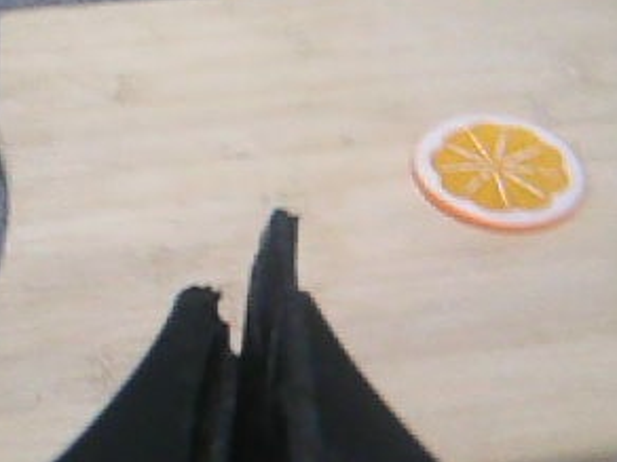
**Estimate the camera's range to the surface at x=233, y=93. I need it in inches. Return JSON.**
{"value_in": 15.4}

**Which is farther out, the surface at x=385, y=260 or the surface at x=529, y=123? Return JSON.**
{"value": "surface at x=529, y=123"}

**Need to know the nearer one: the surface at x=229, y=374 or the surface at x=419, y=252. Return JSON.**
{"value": "surface at x=229, y=374"}

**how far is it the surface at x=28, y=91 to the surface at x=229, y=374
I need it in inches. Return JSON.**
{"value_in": 11.5}

